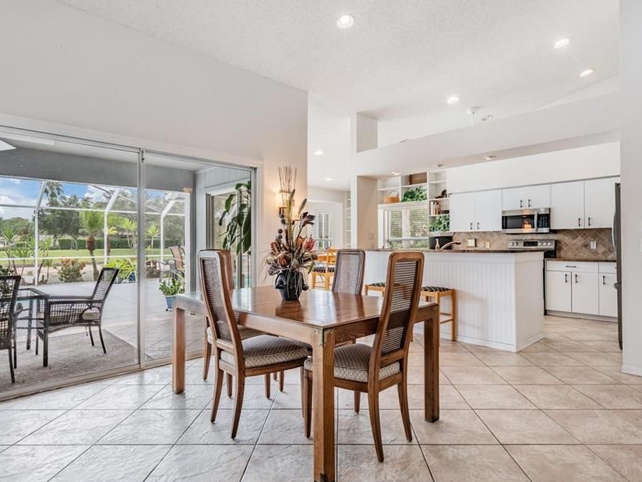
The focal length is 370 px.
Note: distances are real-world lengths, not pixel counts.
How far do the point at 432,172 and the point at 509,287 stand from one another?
4.24 meters

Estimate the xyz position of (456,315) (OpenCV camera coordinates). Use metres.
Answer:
(1.60, 0.88, 4.20)

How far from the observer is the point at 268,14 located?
326cm

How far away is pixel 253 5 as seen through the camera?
3.15 m

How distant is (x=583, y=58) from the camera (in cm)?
399

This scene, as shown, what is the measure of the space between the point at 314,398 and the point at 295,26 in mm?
3231

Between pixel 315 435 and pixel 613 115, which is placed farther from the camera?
pixel 613 115

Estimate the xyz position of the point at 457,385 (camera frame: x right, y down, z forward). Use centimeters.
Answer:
(109, 115, 283)

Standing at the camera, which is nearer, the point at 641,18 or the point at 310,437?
the point at 310,437

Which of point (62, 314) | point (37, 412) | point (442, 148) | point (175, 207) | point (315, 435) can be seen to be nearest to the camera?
point (315, 435)

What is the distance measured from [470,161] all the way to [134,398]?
14.3 ft

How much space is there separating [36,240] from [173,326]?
4.39 feet

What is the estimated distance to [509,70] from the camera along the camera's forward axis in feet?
13.8

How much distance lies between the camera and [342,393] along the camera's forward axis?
277 cm

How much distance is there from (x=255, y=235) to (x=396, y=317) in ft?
9.41

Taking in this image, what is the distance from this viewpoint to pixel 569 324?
16.0ft

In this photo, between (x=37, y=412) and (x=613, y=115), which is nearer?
(x=37, y=412)

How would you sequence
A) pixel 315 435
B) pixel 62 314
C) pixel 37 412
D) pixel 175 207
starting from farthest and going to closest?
pixel 175 207
pixel 62 314
pixel 37 412
pixel 315 435

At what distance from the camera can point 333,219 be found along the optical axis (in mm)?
11655

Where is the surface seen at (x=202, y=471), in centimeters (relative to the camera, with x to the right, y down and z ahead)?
(-58, 114, 181)

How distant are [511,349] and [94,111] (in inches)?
178

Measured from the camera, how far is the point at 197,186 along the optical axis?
4071 millimetres

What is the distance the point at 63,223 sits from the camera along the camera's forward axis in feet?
10.5
